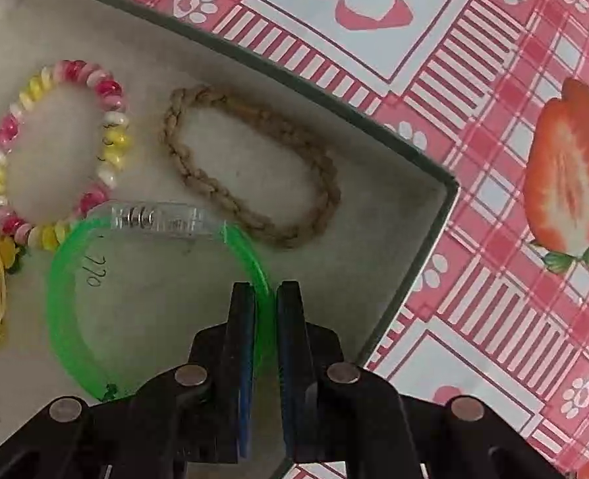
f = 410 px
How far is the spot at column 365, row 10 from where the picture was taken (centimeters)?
About 13.6 cm from the camera.
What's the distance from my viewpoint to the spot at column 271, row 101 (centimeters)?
About 11.7 cm from the camera.
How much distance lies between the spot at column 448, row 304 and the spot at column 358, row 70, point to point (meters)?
approx 0.089 m
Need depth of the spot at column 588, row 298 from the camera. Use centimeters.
Maybe 13.3 cm.
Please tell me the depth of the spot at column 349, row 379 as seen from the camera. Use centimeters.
Approximately 7.6 cm.
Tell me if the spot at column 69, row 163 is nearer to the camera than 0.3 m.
Yes.
